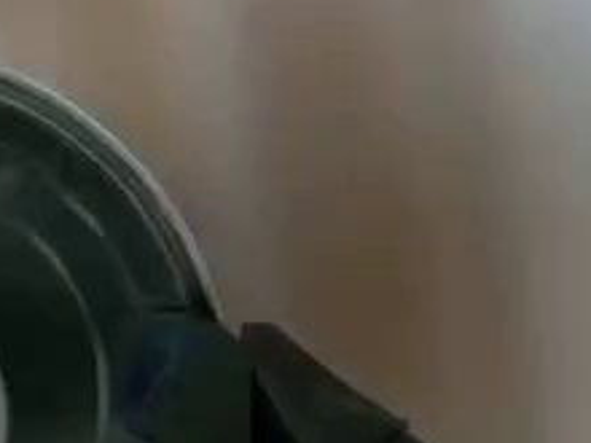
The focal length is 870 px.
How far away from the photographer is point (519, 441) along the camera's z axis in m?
0.13

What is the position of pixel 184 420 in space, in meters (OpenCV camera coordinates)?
(-0.010, 0.017, 0.076)

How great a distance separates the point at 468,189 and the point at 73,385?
0.211 ft

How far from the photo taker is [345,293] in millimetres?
133

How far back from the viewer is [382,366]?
0.436 ft

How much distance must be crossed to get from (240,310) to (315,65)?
3.9 cm

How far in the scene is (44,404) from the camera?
12.8 cm

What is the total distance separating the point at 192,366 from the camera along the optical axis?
9.1cm

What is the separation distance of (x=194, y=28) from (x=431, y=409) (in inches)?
2.65

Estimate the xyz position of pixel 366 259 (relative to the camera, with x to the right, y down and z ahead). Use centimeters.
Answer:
(1.0, 0.6, 13.2)

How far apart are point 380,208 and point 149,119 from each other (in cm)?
3.9

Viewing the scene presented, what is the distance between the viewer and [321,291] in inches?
5.28

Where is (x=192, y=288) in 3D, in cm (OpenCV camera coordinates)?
(-1.6, 1.0, 13.2)

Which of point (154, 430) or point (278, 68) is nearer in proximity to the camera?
point (154, 430)

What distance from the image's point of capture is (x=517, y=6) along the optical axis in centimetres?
12.5

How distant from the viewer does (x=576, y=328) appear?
127 millimetres

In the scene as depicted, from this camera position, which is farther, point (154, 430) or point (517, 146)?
point (517, 146)

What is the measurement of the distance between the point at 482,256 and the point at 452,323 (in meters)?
0.01

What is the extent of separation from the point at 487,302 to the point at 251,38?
0.170 ft

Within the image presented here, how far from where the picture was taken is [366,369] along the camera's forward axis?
133mm
